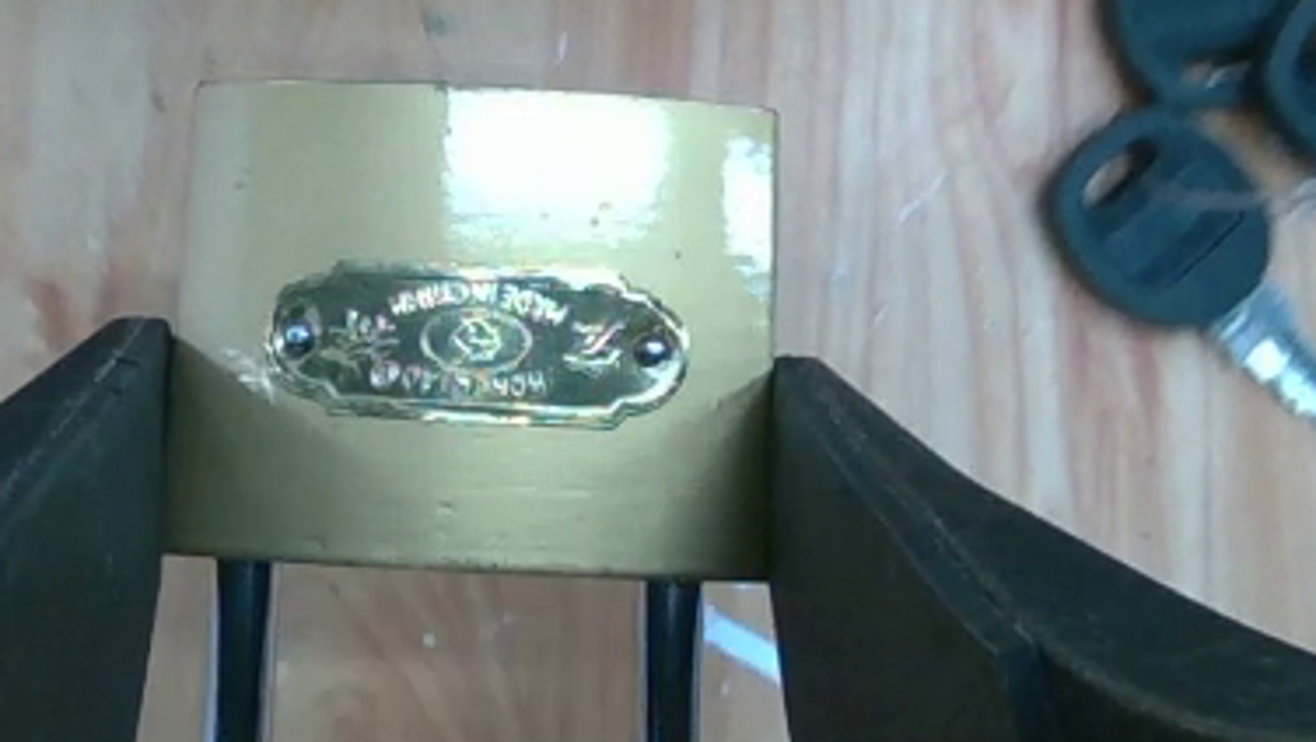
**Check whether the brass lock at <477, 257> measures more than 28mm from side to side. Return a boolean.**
true

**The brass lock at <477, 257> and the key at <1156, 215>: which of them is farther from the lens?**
the key

